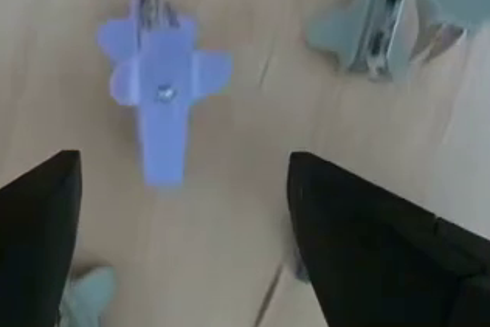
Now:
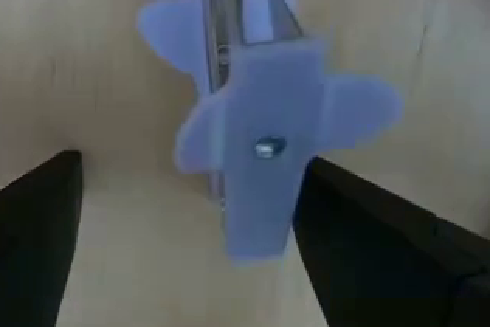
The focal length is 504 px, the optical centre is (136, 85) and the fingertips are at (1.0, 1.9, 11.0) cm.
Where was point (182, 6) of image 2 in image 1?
[125, 23]
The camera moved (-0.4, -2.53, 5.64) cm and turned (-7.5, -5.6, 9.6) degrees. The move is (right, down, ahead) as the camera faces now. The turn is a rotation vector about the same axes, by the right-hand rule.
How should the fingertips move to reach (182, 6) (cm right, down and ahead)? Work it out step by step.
Same point in image 1: (125, 23)
Lens distortion: small
Corrected for the turn = (125, 23) rotated by (7.5, 5.6, -9.6) degrees = (158, -47)
Shift in y = -47 - 6 = -53 px
Pixels from centre = -47 - 85 = -132 px
Depth = (focal length * move down - pixels from centre * move ahead) / shift = (504 * (-2.53) - (-132) * 5.64) / (-53) = (-1275.12 - (-744.48)) / (-53) = -530.64 / (-53) = 10.0 cm
Right of the camera = (x - centre x) * depth / focal length = (182 - 136) * 10.0 / 504 = 0.9 cm
Down from the camera = (y - centre y) * depth / focal length = (6 - 85) * 10.0 / 504 = -1.6 cm
From the fingertips = (right, down, depth) - fingertips = (0.9, -1.6, 10.0) - (1.0, 1.9, 11.0) = (-0.1, -3.5, -1.0) cm
Between the fingers? no
